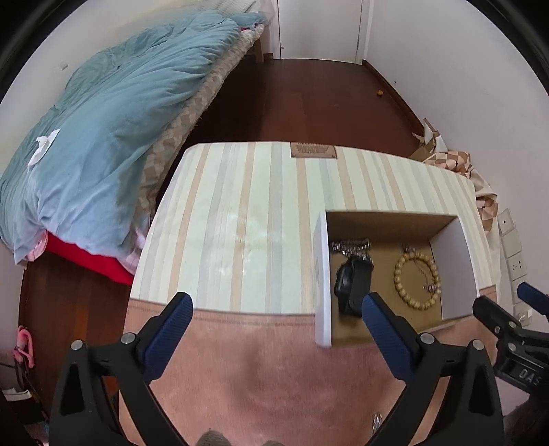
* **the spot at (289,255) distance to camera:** 24.7cm
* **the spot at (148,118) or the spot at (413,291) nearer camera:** the spot at (413,291)
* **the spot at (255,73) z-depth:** 145.2cm
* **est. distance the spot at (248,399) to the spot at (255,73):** 203.2cm
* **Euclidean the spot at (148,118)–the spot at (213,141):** 79.4cm
